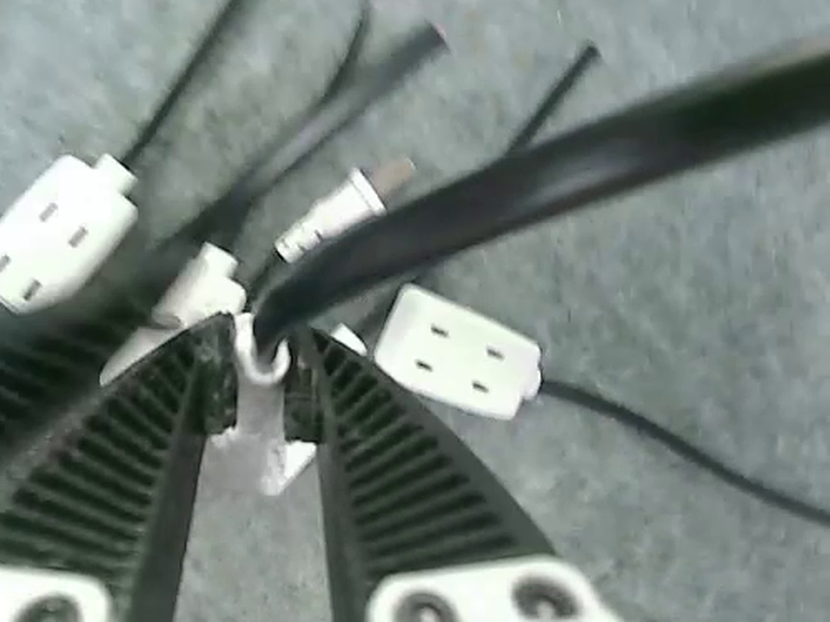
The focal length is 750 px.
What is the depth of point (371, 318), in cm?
26.1
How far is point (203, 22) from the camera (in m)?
0.258
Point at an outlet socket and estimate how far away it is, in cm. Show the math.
Location: (52, 232)
Opposite edges: (18, 197), (96, 267)
Span in pixels = √((96 - 18)² + (267 - 197)²) = 105 px
Real span ≈ 3.3 cm
Distance = focal length · real span / span in pixels = 750 · 3.3 / 105 = 23.6 cm
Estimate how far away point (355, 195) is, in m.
0.243
